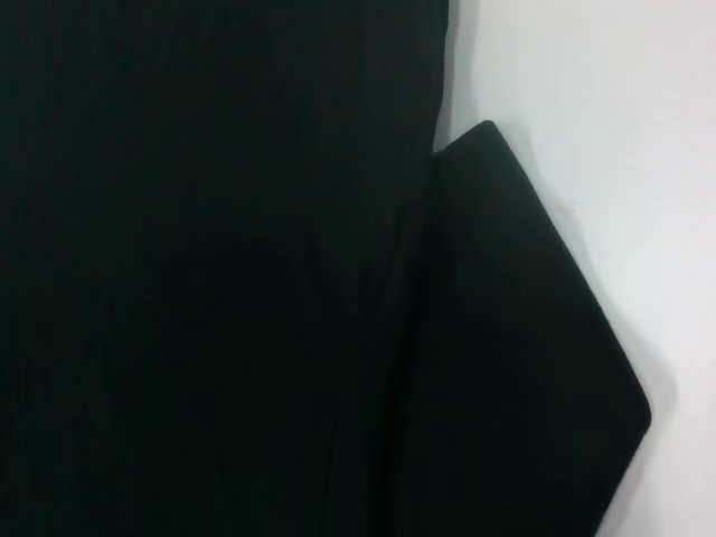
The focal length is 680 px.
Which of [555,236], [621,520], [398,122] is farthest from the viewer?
[398,122]

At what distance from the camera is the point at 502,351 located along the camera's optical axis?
8.17 inches

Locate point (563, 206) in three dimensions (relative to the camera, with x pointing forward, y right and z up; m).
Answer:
(0.213, 0.062, 0.020)

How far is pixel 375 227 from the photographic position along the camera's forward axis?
0.790ft

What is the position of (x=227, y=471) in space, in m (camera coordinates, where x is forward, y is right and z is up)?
(0.239, -0.048, -0.070)

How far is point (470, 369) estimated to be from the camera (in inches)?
8.30

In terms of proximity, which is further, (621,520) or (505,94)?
(505,94)

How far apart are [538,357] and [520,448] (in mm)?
27

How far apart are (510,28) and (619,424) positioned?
14.0cm

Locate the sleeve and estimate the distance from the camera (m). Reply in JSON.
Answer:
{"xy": [526, 337], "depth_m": 0.206}

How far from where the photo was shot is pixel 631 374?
0.190 metres

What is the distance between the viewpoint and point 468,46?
0.247 meters

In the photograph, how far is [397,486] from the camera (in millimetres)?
214

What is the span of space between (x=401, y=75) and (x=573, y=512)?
163mm

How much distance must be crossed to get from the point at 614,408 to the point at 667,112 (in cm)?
9.2

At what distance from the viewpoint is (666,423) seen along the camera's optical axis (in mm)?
183

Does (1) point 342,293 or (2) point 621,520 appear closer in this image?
(2) point 621,520

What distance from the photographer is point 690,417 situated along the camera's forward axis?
181 mm
